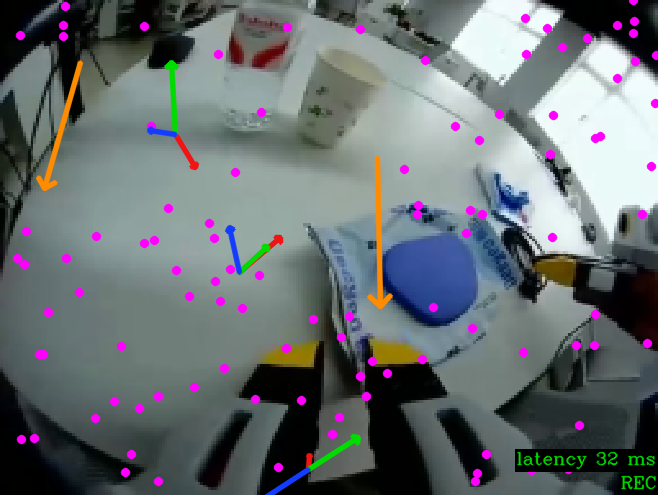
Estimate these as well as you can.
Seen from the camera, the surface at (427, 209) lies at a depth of 22 cm.
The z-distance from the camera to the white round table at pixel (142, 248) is 12 cm.
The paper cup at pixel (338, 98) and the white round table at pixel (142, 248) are 18 cm apart.
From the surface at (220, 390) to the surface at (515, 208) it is 47 cm.
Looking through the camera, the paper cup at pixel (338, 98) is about 16 cm away.
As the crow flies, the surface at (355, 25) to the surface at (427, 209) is 317 cm.
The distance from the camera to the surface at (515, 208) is 33 cm.
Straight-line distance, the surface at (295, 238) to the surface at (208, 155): 10 cm.
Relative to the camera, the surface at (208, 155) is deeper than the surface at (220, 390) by 6 cm.
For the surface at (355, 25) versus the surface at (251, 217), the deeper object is the surface at (355, 25).
